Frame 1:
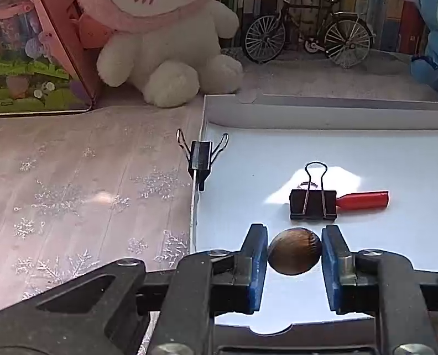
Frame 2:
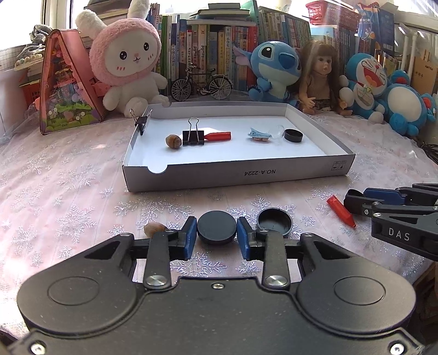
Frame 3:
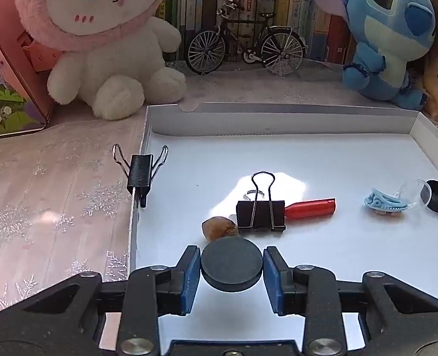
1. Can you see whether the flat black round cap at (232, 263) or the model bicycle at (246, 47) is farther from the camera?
Given the flat black round cap at (232, 263) and the model bicycle at (246, 47), the farther one from the lens is the model bicycle.
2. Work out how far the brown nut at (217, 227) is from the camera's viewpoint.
Seen from the camera, the brown nut at (217, 227) lies at a depth of 20.0 cm.
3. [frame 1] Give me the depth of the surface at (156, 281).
The surface at (156, 281) lies at roughly 10.1 cm from the camera.
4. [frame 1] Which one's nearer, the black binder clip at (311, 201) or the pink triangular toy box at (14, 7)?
Checking the black binder clip at (311, 201) against the pink triangular toy box at (14, 7), the one with less depth is the black binder clip.
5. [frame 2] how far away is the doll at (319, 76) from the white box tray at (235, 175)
Measured point to point, the white box tray at (235, 175) and the doll at (319, 76) are 47.6 cm apart.
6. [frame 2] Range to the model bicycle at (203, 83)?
From where the picture was taken, the model bicycle at (203, 83) is about 55.2 cm away.
